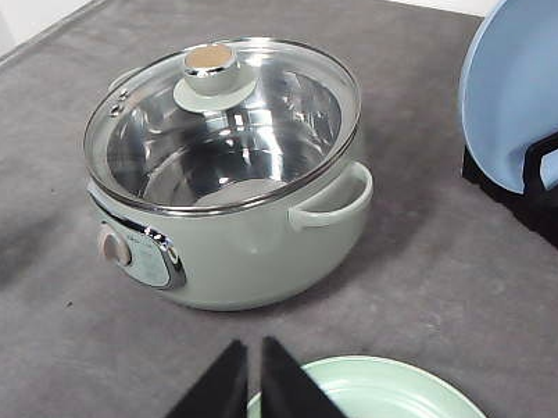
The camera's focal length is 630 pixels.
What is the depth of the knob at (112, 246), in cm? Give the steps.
Physical size ≈ 3.5 cm
Endpoints: (98, 232), (129, 263)
Apparent size = √((129 − 98)² + (263 − 232)²) = 44 px
Distance = focal length × physical size / apparent size = 630 × 3.5 / 44 = 50.1 cm
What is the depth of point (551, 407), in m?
0.453
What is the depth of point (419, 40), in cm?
82.9
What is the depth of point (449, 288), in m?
0.541
